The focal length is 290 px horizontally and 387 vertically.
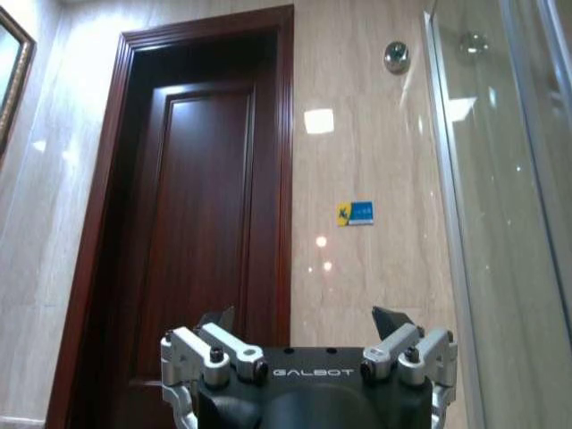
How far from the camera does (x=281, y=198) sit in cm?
100.5

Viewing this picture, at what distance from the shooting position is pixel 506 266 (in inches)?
25.62

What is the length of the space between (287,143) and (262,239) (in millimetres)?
281

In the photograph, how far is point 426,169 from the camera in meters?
0.972

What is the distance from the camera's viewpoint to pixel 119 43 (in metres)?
1.282

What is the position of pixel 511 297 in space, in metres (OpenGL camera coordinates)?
(0.487, -0.132, -0.629)

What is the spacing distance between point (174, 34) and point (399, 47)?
0.933 meters

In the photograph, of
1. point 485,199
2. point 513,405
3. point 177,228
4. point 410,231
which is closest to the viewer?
point 513,405

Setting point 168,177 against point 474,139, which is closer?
point 474,139

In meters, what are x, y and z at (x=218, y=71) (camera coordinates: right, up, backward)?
(-0.314, 0.491, -1.318)

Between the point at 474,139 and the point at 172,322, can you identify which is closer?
the point at 474,139

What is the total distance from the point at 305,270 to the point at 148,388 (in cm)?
63.4

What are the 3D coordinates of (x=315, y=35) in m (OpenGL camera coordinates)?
(0.110, 0.554, -1.187)

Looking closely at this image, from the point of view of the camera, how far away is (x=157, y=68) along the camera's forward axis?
4.378 ft

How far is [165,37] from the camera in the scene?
1.263 m

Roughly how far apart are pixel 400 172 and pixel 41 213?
138.5 centimetres

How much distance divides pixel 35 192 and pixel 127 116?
17.08 inches

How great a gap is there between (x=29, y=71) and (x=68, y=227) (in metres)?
0.604

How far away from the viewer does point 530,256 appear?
0.571 metres

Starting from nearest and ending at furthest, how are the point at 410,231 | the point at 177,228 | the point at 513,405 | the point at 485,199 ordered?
the point at 513,405, the point at 485,199, the point at 410,231, the point at 177,228

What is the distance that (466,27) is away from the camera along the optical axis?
898 millimetres

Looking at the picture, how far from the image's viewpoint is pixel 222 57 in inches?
50.85

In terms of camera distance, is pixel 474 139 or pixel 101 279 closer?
pixel 474 139
